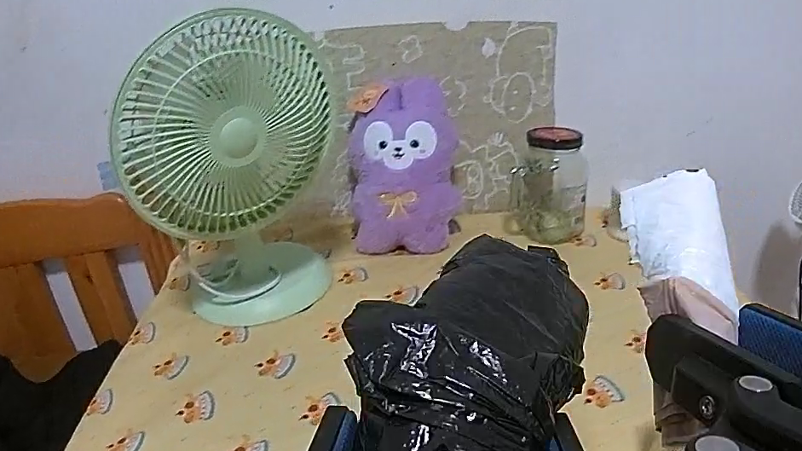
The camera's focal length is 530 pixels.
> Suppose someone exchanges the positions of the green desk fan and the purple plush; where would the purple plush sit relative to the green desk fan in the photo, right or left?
left
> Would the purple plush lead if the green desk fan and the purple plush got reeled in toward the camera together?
no
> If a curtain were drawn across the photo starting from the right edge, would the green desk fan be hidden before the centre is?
no
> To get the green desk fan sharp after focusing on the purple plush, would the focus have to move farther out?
no
